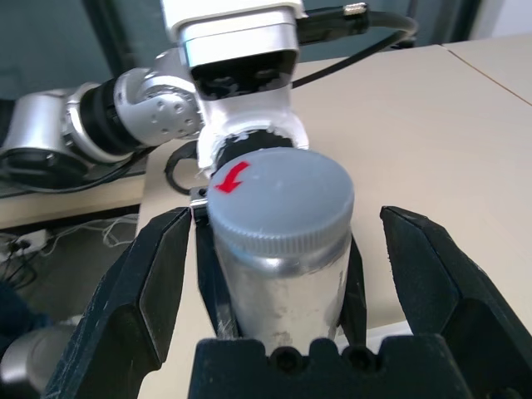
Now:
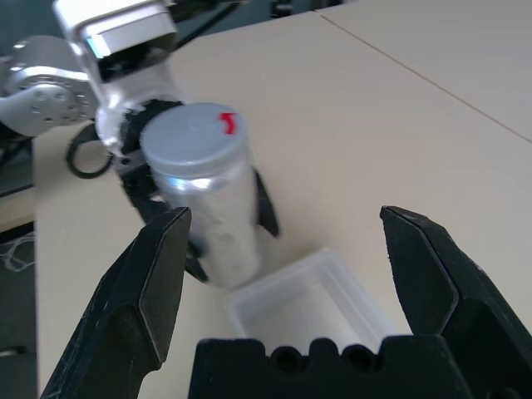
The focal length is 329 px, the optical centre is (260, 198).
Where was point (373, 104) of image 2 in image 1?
[499, 155]
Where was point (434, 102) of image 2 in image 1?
out of view
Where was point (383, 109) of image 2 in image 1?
[511, 163]
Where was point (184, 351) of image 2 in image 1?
hidden
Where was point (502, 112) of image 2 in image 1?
out of view
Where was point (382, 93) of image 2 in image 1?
[513, 144]
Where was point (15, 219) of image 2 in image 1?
[118, 200]
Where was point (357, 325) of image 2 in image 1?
out of view
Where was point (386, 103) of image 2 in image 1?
[517, 157]
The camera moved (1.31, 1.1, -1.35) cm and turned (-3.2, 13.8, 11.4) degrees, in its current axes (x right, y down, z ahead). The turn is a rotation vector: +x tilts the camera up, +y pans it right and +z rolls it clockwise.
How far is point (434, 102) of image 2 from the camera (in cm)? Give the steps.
Match in image 1: out of view, so can't triangulate
Depth by eye: about 48.0 cm
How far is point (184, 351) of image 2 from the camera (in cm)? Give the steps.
Match in image 1: hidden, so can't triangulate
Depth by eye: about 24.5 cm
